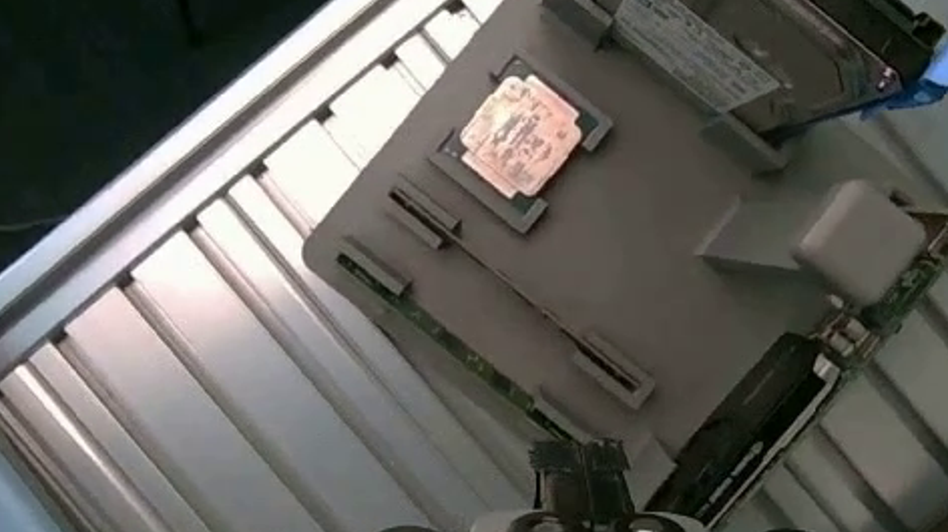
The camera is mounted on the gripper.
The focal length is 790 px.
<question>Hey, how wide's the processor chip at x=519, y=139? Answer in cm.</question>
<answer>4.4 centimetres</answer>
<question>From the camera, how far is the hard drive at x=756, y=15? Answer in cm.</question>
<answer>23.6 centimetres</answer>
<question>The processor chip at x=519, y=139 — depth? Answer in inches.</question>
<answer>13.7 inches</answer>
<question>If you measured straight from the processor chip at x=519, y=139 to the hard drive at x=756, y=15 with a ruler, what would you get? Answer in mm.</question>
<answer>137 millimetres</answer>
